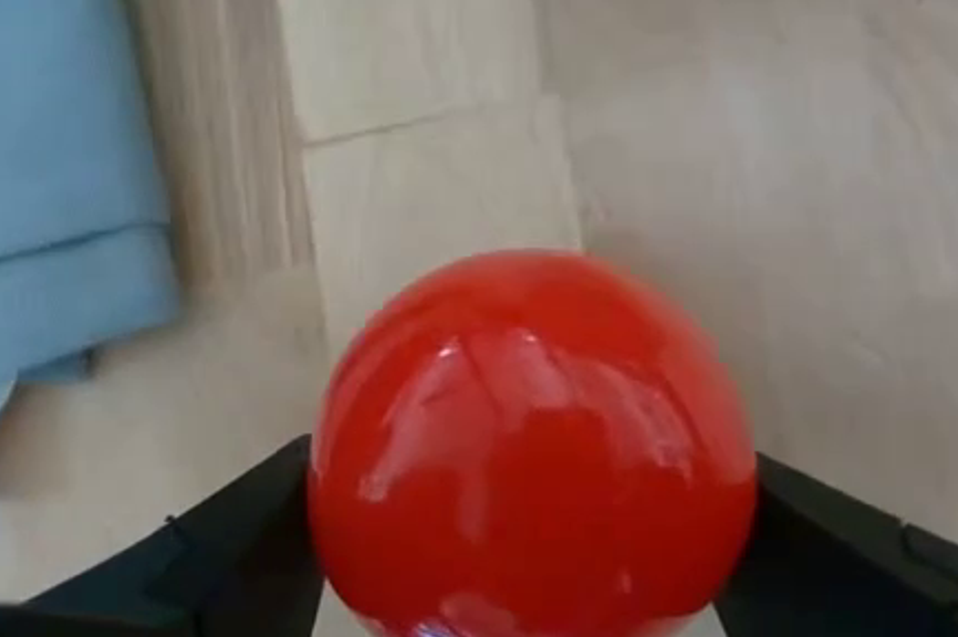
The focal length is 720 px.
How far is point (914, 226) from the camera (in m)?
0.11
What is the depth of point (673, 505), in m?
0.07
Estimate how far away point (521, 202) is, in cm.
12.7
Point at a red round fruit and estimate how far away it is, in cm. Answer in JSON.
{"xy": [529, 470], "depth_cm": 7.5}
